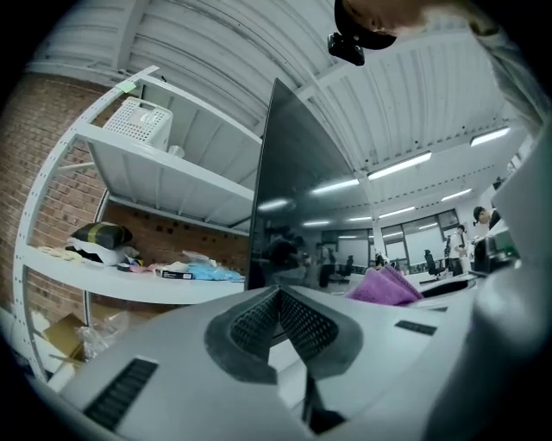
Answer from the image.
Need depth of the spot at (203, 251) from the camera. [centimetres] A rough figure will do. The spot at (203, 251) lies at roughly 97 cm from the camera.
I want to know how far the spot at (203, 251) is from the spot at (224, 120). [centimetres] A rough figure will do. The distance of the spot at (203, 251) from the spot at (224, 120) is about 94 cm.
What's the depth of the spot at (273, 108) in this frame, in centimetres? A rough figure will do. From the viewpoint of this photo, the spot at (273, 108) is 25 cm away.
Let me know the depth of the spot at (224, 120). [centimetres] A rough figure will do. From where the picture was taken, the spot at (224, 120) is about 58 cm away.
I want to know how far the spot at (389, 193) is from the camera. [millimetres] In camera coordinates, the spot at (389, 193) has a depth of 2879 mm.
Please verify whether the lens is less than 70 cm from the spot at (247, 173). nope
